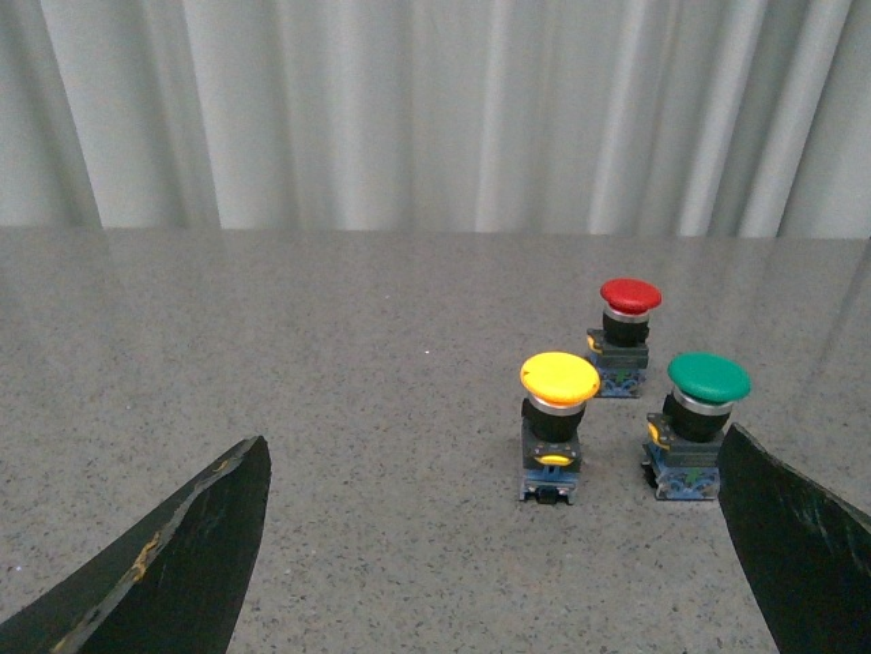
Determine the axial distance between the fingertips and the green button at pixel [715, 380]. 139 millimetres
Determine the axial distance between the fingertips and the yellow button at pixel [558, 378]. 143 millimetres
How big is the sideways gap from the hand to the green button at pixel [715, 380], and which way? 128 millimetres right
What's the horizontal offset of the yellow button at pixel [558, 378] from the tool tip in this view? 52 millimetres right
